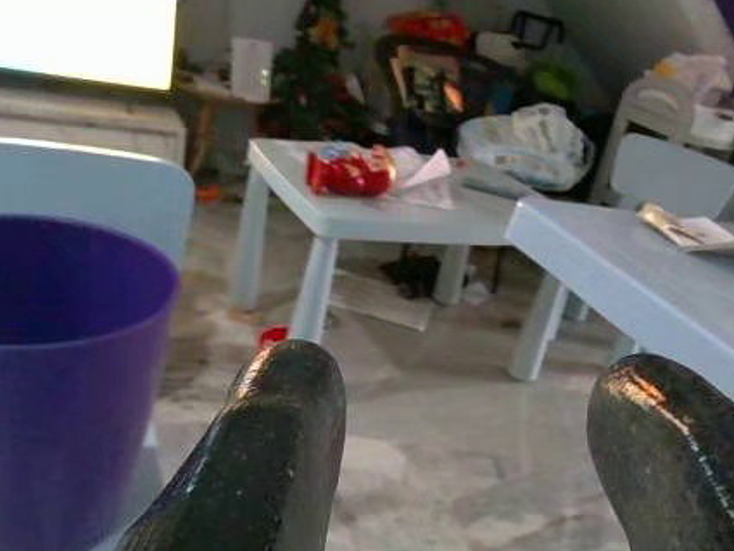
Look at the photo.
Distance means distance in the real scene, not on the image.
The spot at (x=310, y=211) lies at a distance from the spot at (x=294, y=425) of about 1317 millimeters.
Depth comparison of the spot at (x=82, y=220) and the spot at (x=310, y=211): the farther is the spot at (x=310, y=211).
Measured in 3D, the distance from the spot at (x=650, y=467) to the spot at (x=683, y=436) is 6 millimeters.
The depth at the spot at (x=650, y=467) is 77 millimeters.
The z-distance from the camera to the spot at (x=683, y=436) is 73 millimeters.
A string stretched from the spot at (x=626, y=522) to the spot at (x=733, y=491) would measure 22 millimeters.
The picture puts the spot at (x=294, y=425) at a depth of 73 millimeters.
